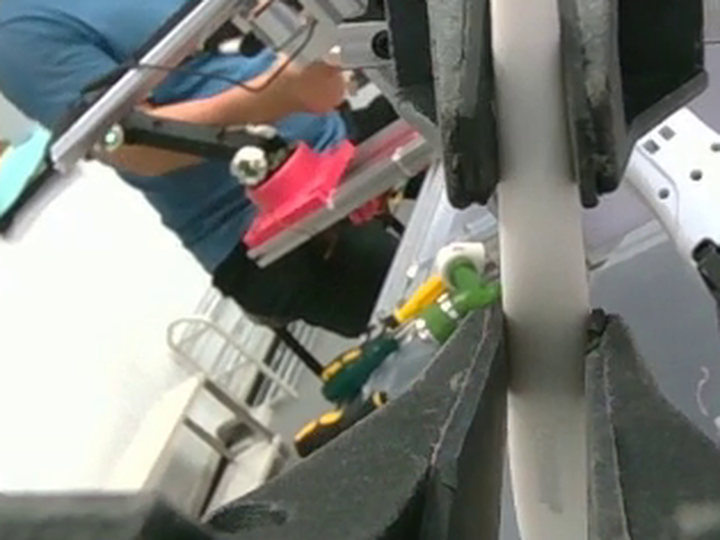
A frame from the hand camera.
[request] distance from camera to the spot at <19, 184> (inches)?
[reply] Maybe 123 inches.
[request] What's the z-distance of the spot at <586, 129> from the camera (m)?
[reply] About 0.12 metres.
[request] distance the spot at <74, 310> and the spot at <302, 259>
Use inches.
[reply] The distance is about 66 inches.
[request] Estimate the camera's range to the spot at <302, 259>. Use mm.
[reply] Roughly 1578 millimetres from the viewpoint.
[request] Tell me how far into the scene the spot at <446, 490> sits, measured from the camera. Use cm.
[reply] Its depth is about 8 centimetres.
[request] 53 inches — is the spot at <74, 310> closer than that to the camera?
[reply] No
